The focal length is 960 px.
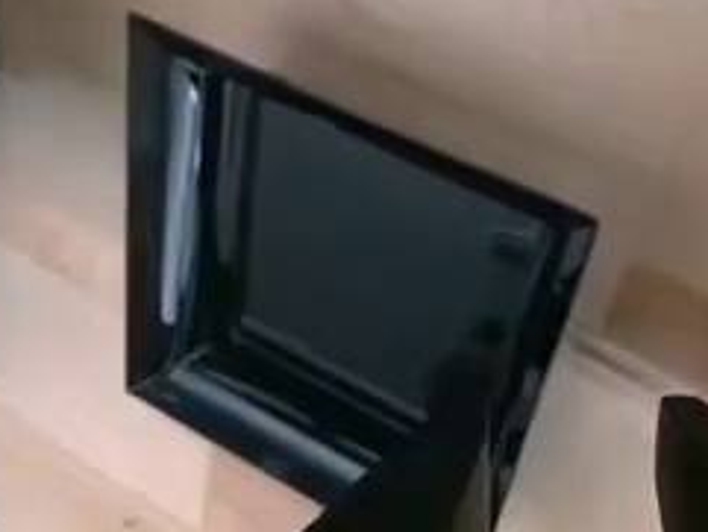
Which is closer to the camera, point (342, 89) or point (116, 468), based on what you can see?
point (342, 89)

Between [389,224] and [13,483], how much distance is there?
137 millimetres

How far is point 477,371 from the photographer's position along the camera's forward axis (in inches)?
5.02

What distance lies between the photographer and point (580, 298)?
0.390 ft

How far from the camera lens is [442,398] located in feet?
0.439

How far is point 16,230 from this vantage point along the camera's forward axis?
0.180 meters

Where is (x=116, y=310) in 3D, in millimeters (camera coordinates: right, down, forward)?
(-41, 8, 174)

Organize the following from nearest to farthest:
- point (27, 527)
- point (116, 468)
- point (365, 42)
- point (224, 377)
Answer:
point (365, 42) < point (224, 377) < point (116, 468) < point (27, 527)

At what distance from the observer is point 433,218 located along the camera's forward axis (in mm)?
121

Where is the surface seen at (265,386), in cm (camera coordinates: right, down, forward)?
(-1.3, 1.8, 14.6)

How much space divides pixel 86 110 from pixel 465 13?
0.070m

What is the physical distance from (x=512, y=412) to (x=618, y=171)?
0.034 m

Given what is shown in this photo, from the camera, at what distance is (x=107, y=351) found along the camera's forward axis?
7.11 inches

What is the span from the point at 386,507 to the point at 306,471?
0.218ft

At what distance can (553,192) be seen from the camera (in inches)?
4.52

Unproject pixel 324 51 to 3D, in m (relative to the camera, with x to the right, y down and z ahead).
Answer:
(-0.003, -0.028, 0.125)

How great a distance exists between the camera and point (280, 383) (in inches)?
5.74

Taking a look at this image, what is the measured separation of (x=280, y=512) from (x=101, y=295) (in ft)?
0.164

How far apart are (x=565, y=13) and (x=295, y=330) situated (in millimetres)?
63

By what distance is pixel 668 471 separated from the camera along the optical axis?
9.4 centimetres

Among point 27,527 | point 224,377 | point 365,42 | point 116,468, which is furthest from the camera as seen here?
point 27,527

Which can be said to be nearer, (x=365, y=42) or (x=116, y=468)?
(x=365, y=42)

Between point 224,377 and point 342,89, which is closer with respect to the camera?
point 342,89
